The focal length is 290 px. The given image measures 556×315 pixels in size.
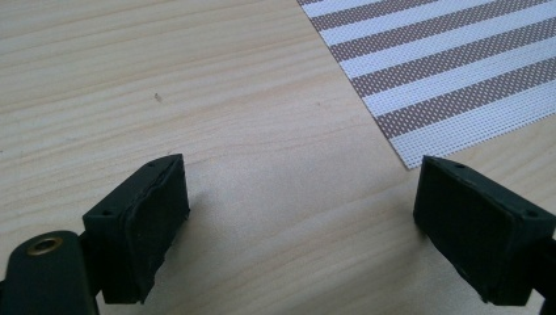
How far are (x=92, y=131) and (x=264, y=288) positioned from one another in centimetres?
9.4

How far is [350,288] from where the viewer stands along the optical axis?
91 mm

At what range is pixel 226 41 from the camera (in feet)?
0.469

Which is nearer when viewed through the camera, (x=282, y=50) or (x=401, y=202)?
(x=401, y=202)

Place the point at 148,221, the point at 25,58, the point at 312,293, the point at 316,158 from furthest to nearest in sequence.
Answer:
the point at 25,58 → the point at 316,158 → the point at 312,293 → the point at 148,221

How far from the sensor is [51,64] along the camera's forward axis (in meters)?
0.135

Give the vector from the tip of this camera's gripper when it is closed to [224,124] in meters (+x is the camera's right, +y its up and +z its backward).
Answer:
(-0.032, 0.022, -0.007)

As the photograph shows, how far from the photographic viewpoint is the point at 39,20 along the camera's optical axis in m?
0.150

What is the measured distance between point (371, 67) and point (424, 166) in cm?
6.8

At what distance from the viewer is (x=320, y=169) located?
11.0 cm

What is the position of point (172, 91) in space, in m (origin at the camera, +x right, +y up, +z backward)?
(-0.048, 0.030, -0.128)

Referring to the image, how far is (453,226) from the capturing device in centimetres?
7.3

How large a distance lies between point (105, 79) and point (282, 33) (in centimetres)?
8.8

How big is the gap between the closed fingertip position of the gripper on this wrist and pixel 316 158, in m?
0.009

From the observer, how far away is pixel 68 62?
5.35 inches

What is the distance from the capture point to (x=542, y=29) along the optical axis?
148 millimetres

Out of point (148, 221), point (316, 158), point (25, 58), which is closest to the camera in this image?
point (148, 221)

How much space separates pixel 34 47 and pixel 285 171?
0.140 meters

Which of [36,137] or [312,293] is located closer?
[312,293]

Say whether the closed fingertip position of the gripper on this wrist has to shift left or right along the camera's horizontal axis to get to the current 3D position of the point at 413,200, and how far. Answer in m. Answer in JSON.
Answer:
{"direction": "right", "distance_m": 0.041}

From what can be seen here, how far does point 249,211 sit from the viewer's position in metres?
0.103

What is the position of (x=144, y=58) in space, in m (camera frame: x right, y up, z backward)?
(-0.065, 0.048, -0.138)

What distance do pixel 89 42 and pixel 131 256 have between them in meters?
0.128

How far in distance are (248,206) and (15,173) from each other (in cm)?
9.2

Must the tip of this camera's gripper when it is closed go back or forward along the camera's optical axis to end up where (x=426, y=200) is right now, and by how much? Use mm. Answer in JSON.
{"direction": "back", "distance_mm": 28}

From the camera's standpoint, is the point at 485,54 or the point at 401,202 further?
the point at 485,54

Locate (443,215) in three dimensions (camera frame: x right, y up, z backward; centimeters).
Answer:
(4.5, -1.6, -7.7)
